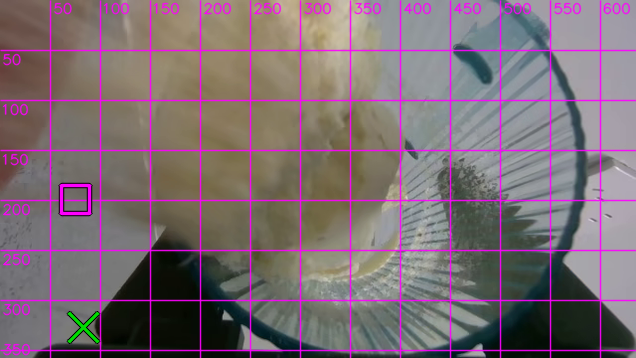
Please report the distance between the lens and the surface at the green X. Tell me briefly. Maybe 48.7cm.
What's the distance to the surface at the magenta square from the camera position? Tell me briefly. Somewhere near 29.3cm.
